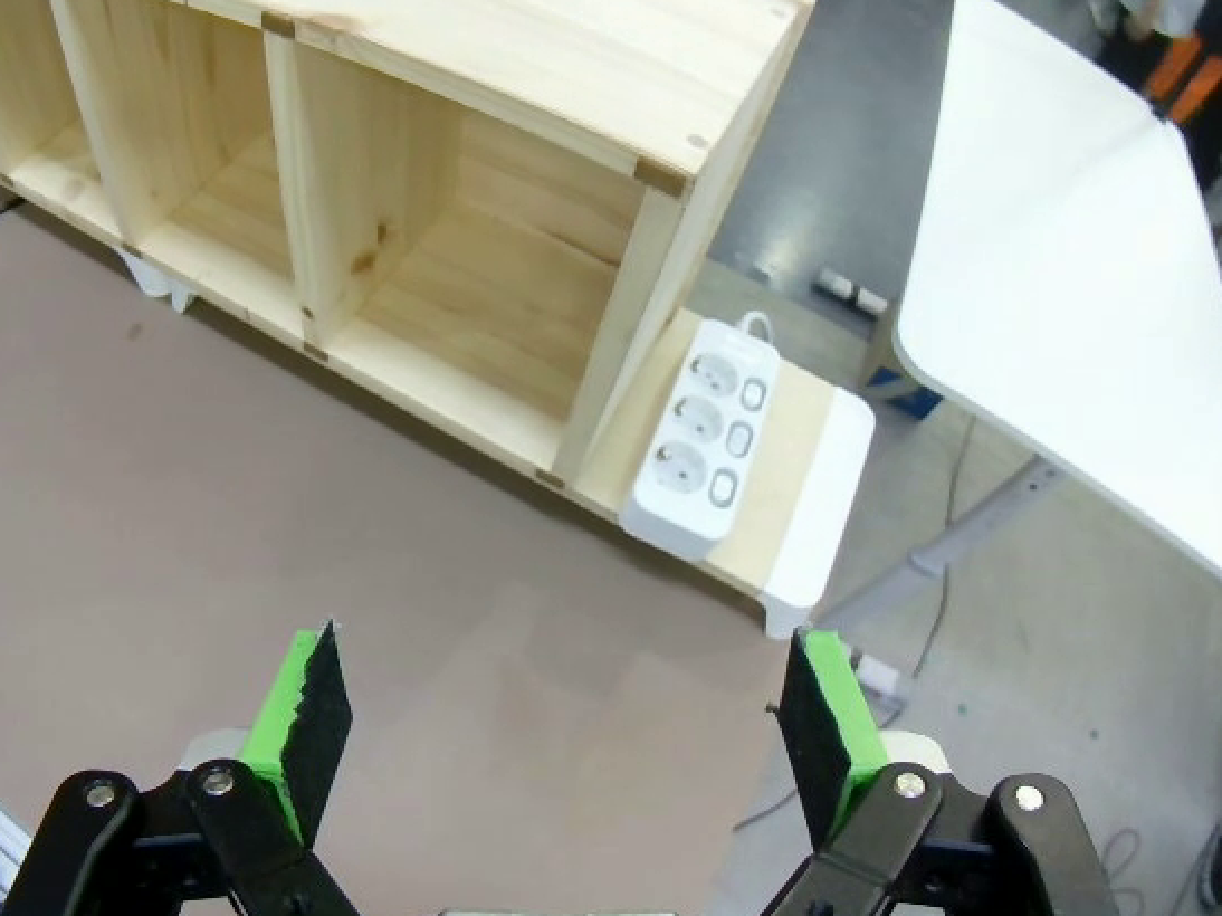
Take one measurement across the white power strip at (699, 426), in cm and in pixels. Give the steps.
True size ≈ 6.9 cm
Edge pixels: (664, 412), (755, 450)
Size in the image = √((755 − 664)² + (450 − 412)²) = 99 px
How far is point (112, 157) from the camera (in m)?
0.51
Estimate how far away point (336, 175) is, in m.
0.45
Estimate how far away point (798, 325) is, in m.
2.01
